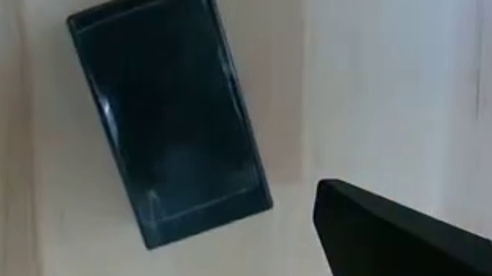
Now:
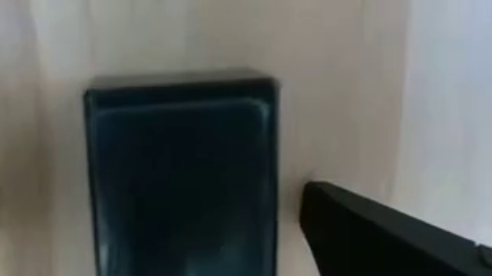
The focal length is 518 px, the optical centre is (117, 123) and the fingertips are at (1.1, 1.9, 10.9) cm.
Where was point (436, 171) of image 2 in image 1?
[333, 38]
